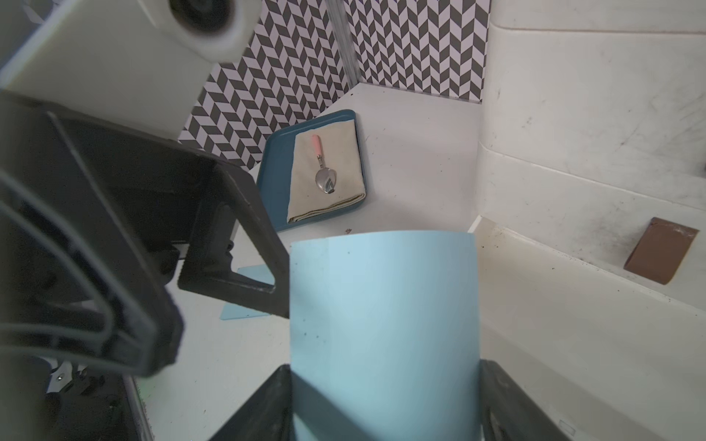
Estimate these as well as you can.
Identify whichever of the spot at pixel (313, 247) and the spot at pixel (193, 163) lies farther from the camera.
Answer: The spot at pixel (193, 163) is the more distant one.
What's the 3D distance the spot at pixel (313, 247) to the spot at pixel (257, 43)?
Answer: Around 609 millimeters, point to point.
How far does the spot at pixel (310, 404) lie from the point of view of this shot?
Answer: I'd estimate 81 millimeters.
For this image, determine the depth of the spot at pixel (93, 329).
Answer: About 64 millimeters from the camera.
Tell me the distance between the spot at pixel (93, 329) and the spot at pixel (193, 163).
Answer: It's about 80 millimeters.
